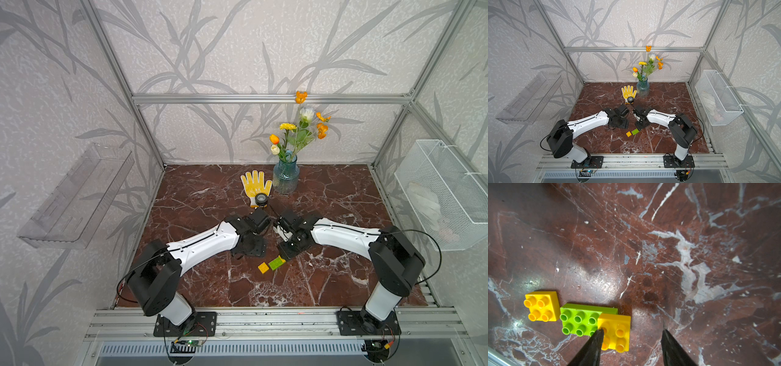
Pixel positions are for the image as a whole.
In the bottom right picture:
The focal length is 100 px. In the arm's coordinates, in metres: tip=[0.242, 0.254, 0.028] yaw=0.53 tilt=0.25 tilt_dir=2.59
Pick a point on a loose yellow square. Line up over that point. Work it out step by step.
Loose yellow square: pixel (542, 306)
Going straight down, the gripper lands at: (634, 317)
Error right in the image ≈ -0.100 m
Error up in the image ≈ 0.013 m
Image right, in the arm's axes = (cos(yaw), sin(yaw)) = (cos(0.53), sin(0.53)) = (0.863, 0.506)
Image up, in the arm's axes = (-sin(yaw), cos(yaw)) = (-0.506, 0.863)
Move = error right × image right + error up × image up = -0.100 × (0.863, 0.506) + 0.013 × (-0.506, 0.863) = (-0.093, -0.039) m
New position = tip + move = (0.242, 0.254) + (-0.093, -0.039) = (0.149, 0.215) m
Length of the move = √((-0.093)² + (-0.039)²) = 0.101 m
Already lined up (within 0.02 m)? 0.101 ≥ 0.02, so no
